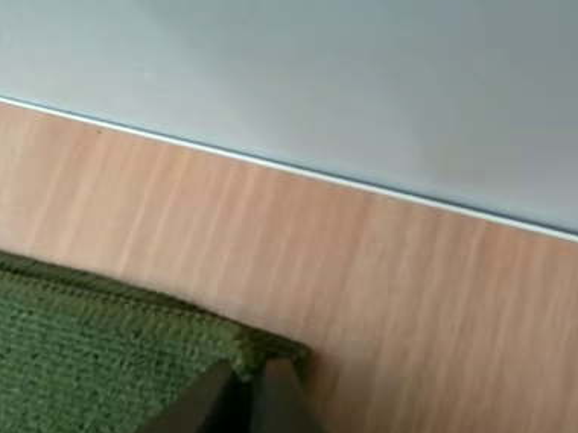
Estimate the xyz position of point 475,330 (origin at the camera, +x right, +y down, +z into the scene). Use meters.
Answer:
(0.039, 0.024, 0.120)

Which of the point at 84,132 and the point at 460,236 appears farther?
the point at 84,132

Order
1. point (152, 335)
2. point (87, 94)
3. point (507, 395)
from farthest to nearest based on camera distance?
point (87, 94) → point (152, 335) → point (507, 395)

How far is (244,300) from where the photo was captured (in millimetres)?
139

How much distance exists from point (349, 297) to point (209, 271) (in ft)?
0.116

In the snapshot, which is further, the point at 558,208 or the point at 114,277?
the point at 114,277

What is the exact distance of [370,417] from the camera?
122 millimetres

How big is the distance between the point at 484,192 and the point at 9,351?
119 millimetres

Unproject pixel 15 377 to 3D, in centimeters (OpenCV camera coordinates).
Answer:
(-6.5, 3.9, 14.4)

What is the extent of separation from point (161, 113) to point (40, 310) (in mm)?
58

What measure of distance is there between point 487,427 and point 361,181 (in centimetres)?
6.1

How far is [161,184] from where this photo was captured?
0.155 m

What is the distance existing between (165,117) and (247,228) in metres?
0.039

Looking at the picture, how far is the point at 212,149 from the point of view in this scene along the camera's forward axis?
0.153 metres

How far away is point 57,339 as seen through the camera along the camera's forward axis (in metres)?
0.144

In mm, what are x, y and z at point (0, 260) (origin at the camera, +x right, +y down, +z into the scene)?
(-77, 12, 161)

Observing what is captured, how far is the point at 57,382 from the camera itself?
0.458 feet

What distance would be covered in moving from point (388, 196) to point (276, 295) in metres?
0.034

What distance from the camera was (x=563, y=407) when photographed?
111 millimetres

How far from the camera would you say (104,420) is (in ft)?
0.433

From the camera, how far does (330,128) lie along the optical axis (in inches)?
5.31

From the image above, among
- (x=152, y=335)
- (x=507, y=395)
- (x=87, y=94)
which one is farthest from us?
(x=87, y=94)

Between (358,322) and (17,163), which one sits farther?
(17,163)
